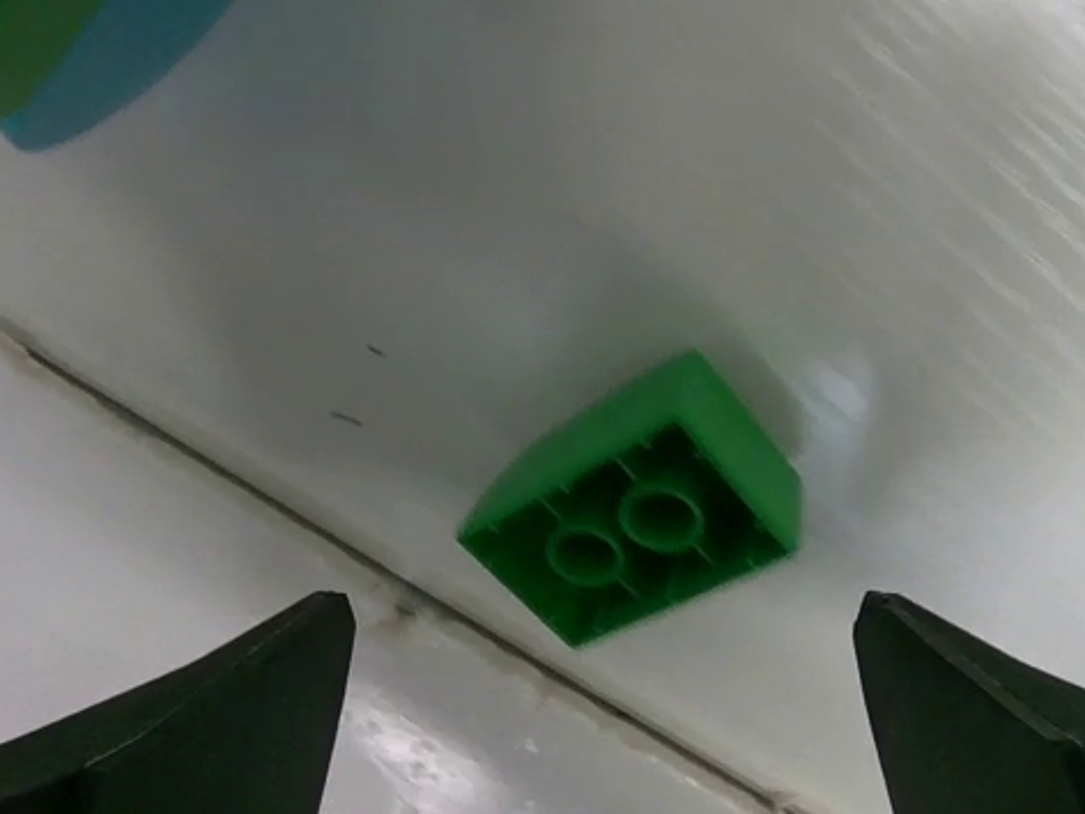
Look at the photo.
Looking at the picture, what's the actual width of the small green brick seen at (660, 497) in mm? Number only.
36
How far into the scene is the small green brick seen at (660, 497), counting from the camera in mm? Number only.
146
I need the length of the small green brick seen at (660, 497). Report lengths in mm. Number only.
51
